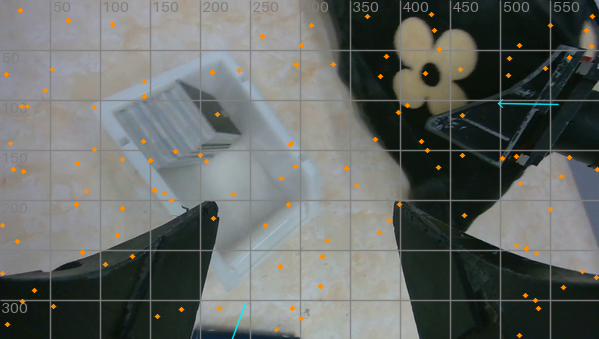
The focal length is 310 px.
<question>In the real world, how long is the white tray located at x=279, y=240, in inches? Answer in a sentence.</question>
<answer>It's 7.0 inches long.</answer>
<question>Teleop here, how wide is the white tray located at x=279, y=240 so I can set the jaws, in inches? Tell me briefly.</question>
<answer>Probably around 4.6 inches.</answer>
